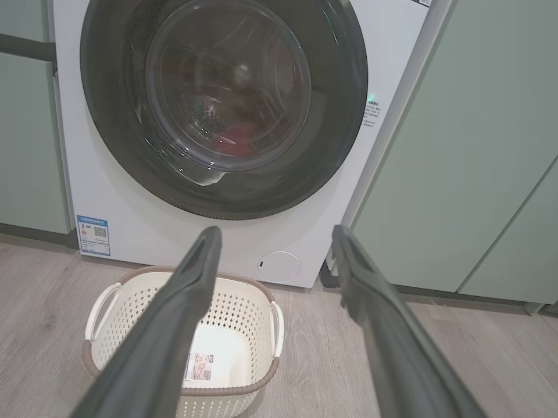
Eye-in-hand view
What is the position of the blue sticker expressed in the camera frame? Axes: x right, y down, z forward. Answer in millimetres.
=> (-451, 63, 654)
